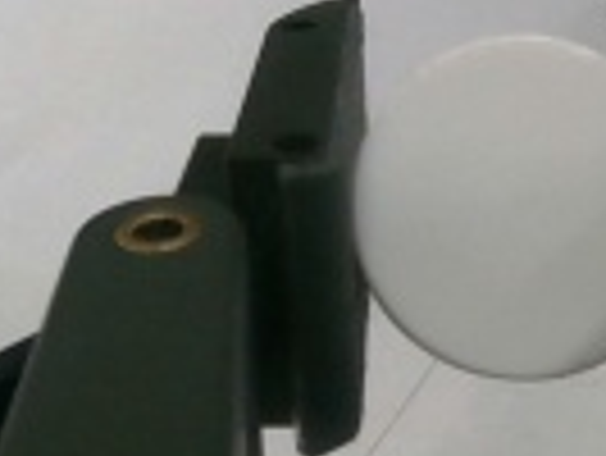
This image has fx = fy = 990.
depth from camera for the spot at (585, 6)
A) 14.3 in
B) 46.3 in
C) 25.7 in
A) 14.3 in
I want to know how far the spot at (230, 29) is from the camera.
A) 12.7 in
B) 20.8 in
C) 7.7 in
A) 12.7 in
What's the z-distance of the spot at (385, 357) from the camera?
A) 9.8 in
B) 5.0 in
A) 9.8 in
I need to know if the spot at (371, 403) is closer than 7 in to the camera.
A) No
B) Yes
A) No
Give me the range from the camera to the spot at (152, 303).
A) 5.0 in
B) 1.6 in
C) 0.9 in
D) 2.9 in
D) 2.9 in
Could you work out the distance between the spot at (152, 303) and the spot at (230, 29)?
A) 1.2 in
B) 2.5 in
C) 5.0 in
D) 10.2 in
D) 10.2 in
